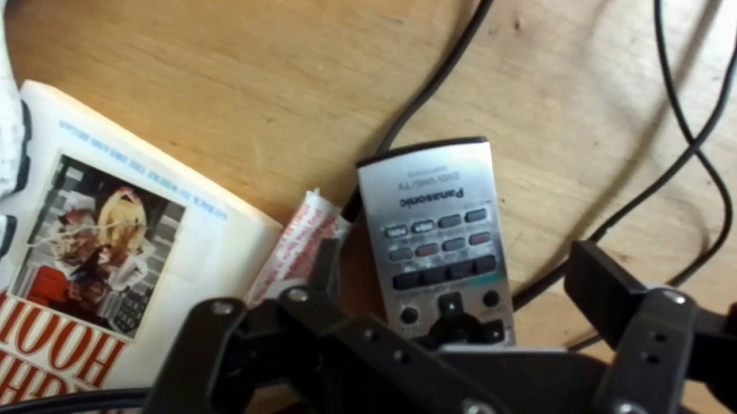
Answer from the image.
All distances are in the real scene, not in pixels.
Query: Please give distance of the spot at pixel <356, 191> from the spot at pixel <648, 225>. Round it.
Result: 14 centimetres
Query: How far is the remote seen at <441, 236> from where the picture was taken? Round it.
Result: 16 centimetres
Query: distance camera the spot at pixel <490, 323>
Round it.
Result: 17 centimetres
Query: What's the z-distance of the spot at pixel <648, 225> from the camera? Round it.
Result: 20 centimetres
Query: Let me know the depth of the spot at pixel <164, 69>. Round it.
Result: 17 centimetres
